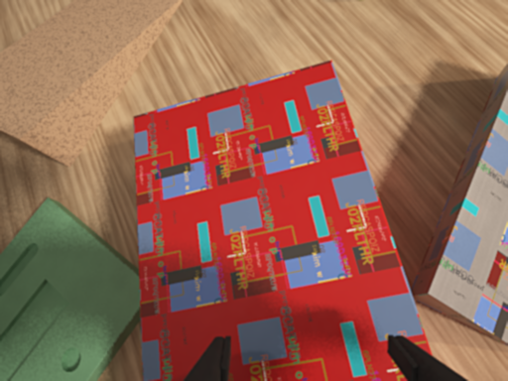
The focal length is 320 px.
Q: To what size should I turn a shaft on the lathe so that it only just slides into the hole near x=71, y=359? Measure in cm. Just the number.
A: 1.3
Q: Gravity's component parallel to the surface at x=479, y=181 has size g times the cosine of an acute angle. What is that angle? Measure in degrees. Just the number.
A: 57
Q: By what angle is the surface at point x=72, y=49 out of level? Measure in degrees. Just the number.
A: 14
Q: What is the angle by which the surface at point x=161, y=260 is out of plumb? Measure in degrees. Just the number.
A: 90
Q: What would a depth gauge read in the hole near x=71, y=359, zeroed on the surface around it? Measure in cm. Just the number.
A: 0.4
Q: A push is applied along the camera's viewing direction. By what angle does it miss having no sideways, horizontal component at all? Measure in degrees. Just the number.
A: 23
